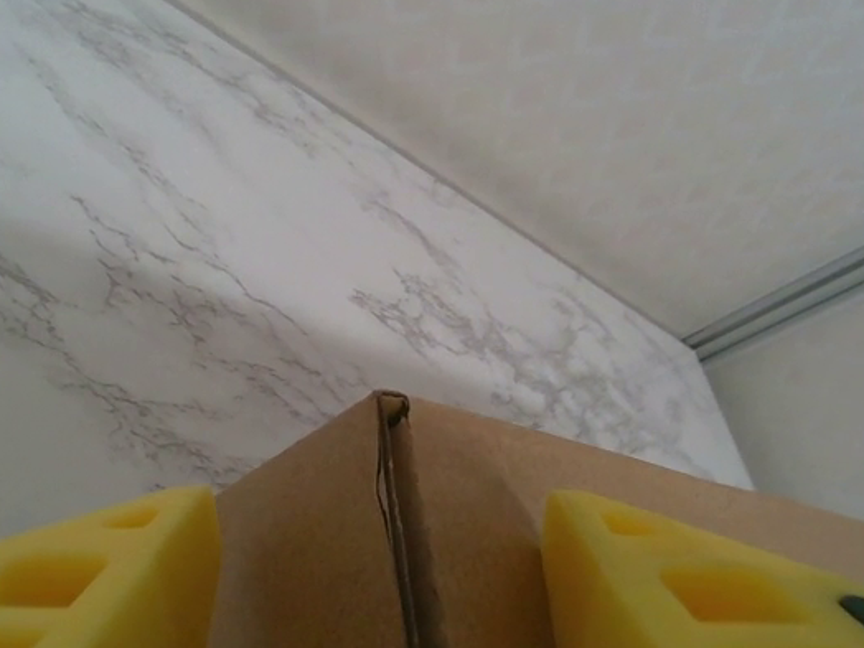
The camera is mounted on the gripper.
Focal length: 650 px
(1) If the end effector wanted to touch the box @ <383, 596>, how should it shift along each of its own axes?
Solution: 0.1 centimeters to the right, 0.2 centimeters down and 1.1 centimeters back, relative to the hand.
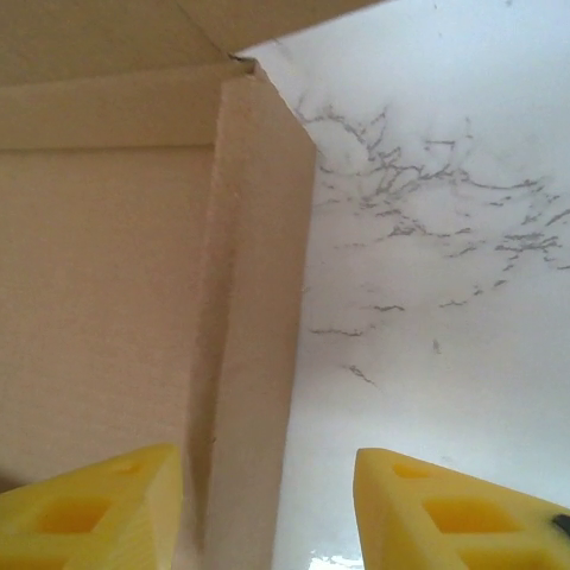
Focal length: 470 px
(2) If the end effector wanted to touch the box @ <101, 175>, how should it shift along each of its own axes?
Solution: 6.7 centimeters to the left, 3.6 centimeters up and 11.6 centimeters forward, relative to the hand.
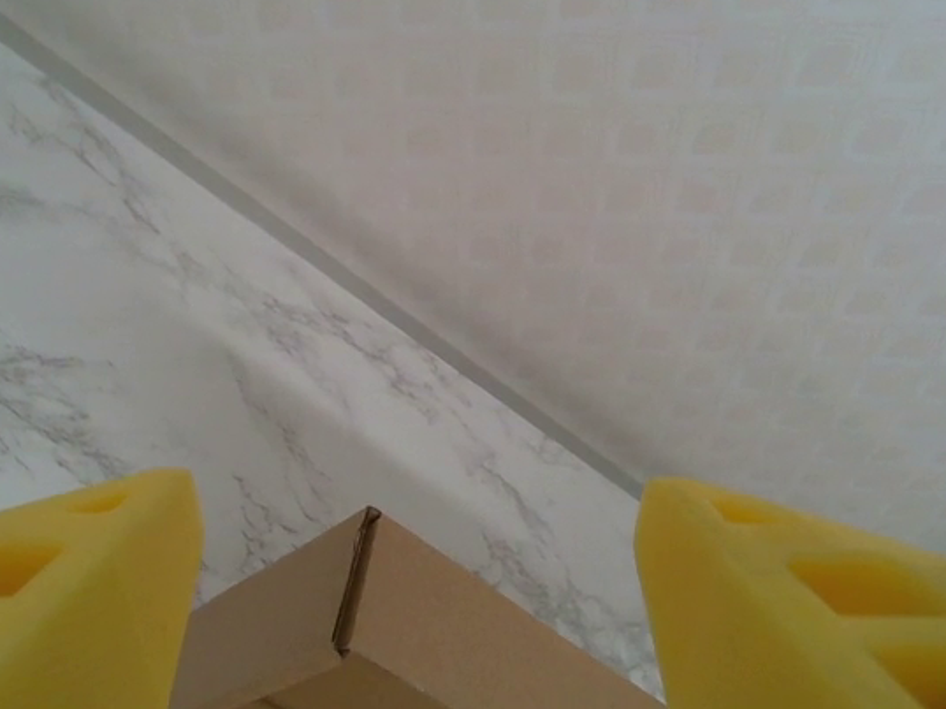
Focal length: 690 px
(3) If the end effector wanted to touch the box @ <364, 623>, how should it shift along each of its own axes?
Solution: 1.7 centimeters to the left, 11.8 centimeters down and 6.4 centimeters forward, relative to the hand.
